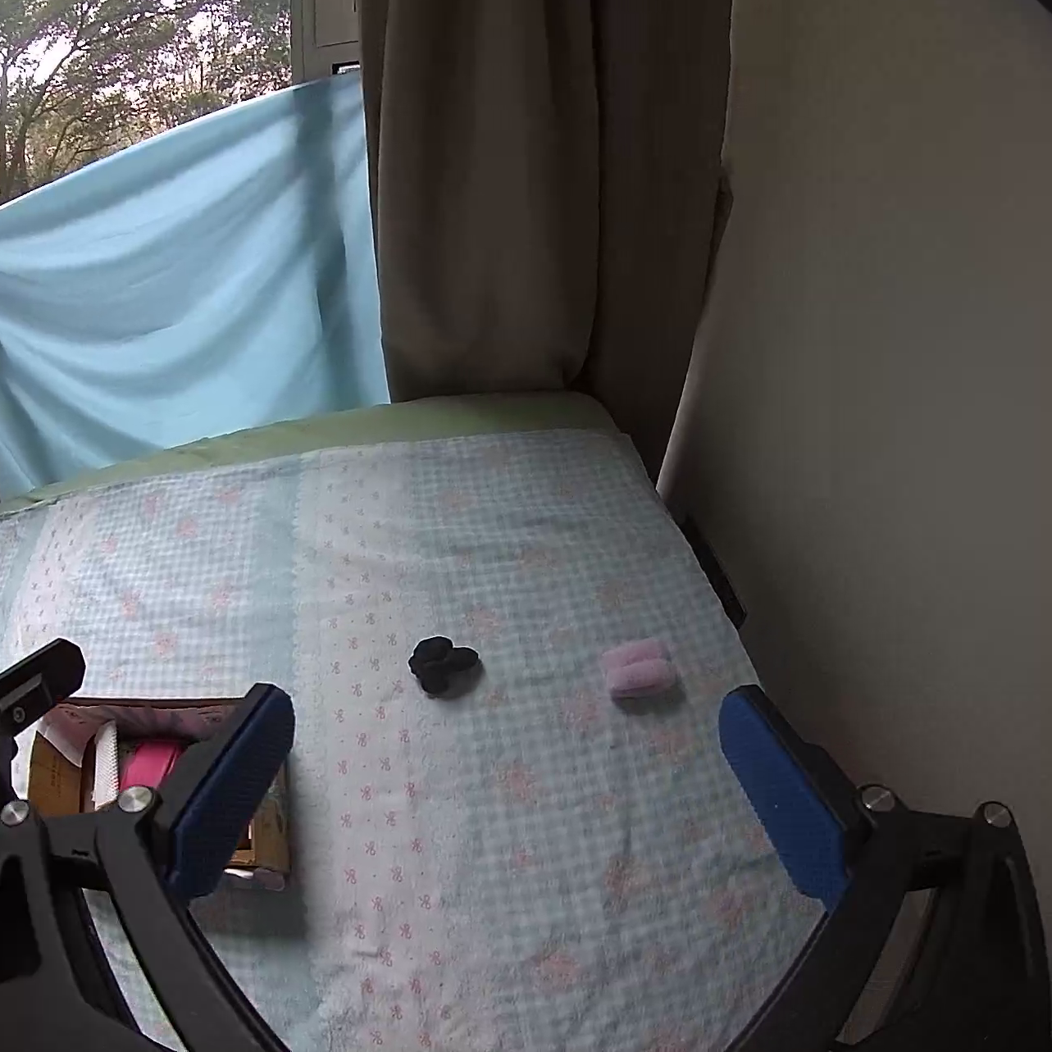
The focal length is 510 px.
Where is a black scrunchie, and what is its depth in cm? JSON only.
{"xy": [444, 664], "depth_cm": 53.9}
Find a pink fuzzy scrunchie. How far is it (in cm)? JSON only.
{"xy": [638, 668], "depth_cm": 51.5}
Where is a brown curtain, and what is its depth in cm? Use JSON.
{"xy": [487, 191], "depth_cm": 61.0}
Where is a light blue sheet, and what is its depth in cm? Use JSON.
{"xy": [158, 298], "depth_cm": 76.7}
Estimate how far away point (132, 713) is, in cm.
42.6
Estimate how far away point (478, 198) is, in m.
0.619
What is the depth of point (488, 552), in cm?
67.0
